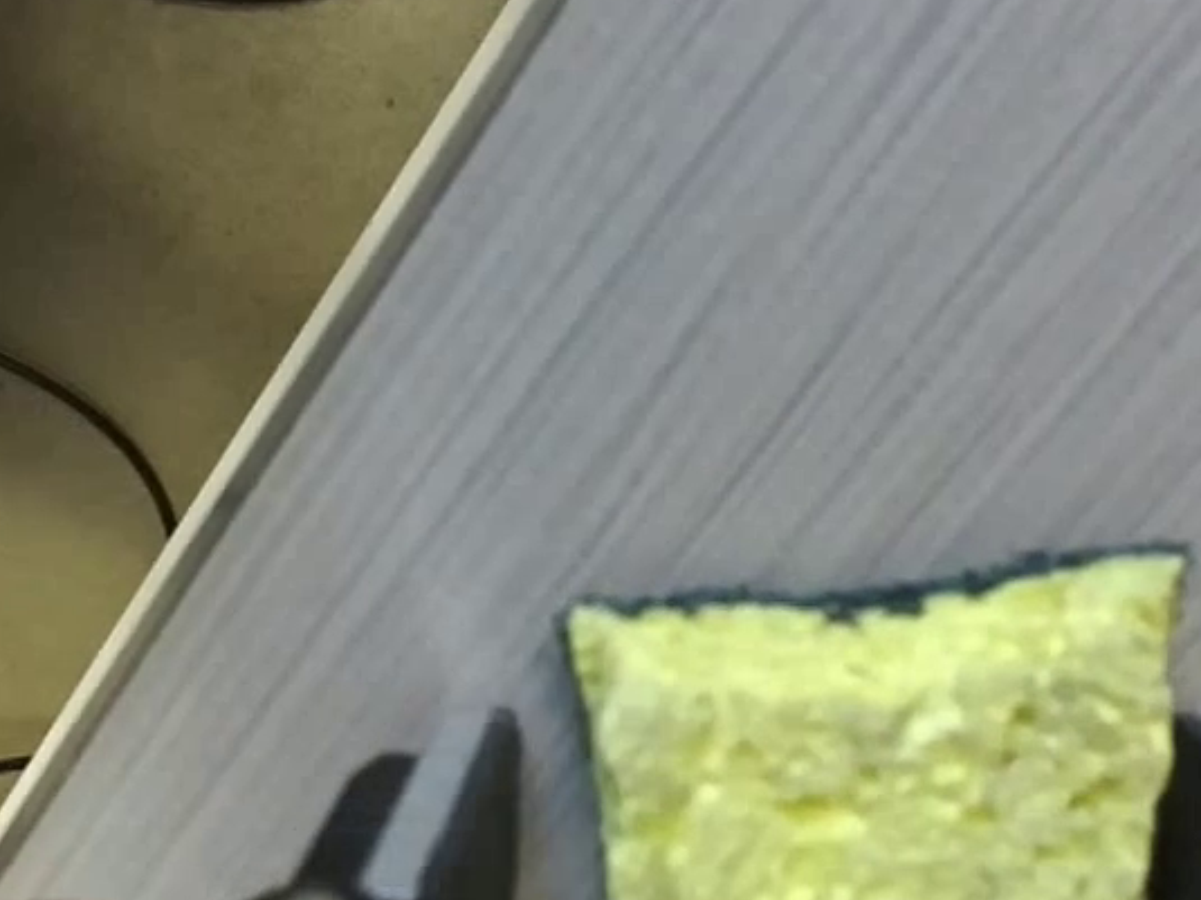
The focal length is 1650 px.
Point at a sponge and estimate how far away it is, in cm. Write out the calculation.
Location: (872, 845)
Edge pixels: (599, 824), (1150, 857)
Size in pixels = √((1150 - 599)² + (857 - 824)²) = 552 px
Physical size ≈ 5.0 cm
Distance from the camera = focal length · physical size / size in pixels = 1650 · 5.0 / 552 = 14.9 cm
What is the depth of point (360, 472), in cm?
14.7
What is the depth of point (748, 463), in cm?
14.6
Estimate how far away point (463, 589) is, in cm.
15.1
